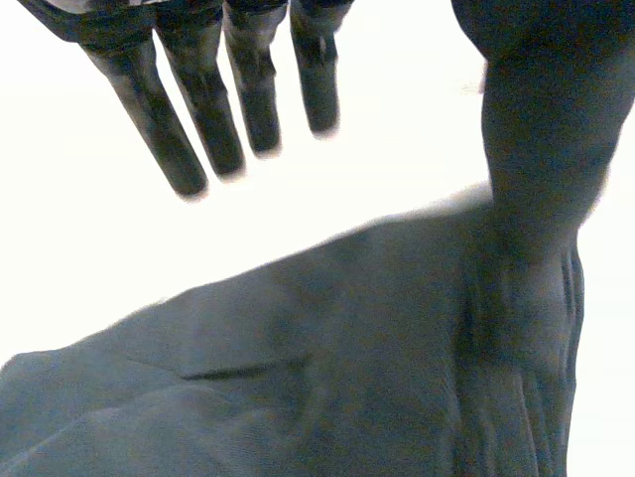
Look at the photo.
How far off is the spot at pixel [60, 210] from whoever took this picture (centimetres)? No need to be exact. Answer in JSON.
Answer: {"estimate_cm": 60}
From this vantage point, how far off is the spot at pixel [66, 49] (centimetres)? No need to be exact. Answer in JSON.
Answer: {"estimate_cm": 61}
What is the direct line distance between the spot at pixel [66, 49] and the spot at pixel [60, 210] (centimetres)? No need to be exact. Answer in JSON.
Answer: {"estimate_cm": 25}
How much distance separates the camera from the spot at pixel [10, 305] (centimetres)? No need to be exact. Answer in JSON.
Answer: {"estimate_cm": 56}
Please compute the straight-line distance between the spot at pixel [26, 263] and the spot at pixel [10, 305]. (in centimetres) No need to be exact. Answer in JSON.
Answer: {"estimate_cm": 6}
